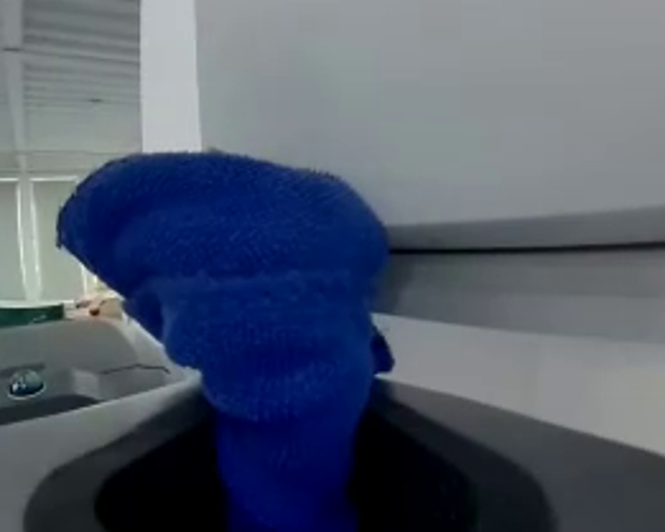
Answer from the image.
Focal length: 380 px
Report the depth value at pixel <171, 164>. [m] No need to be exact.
~0.08 m

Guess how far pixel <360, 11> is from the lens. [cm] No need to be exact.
~6 cm

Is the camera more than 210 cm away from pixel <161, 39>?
No

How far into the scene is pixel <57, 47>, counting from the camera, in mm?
~1809 mm

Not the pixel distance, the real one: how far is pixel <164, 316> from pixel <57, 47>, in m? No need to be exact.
~2.78 m

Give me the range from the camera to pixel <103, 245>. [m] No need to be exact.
~0.08 m

